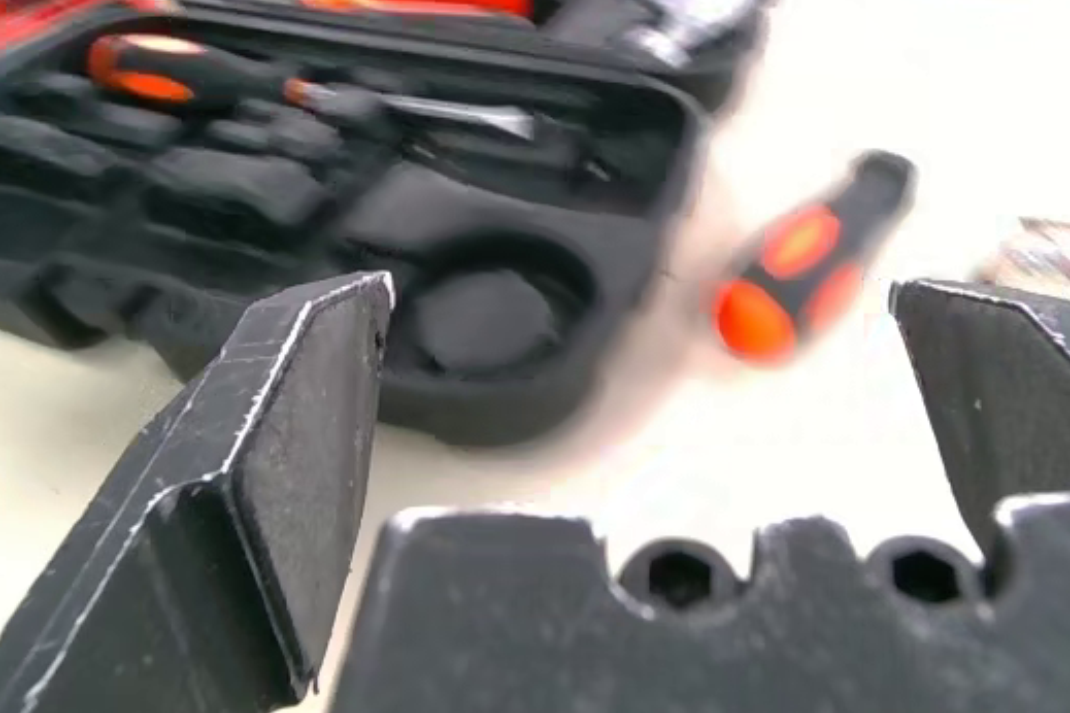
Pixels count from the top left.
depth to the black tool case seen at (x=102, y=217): 24 centimeters
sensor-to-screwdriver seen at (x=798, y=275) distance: 21 centimeters
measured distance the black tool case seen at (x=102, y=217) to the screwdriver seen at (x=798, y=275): 20 centimeters
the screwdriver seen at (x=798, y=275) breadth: 3 centimeters
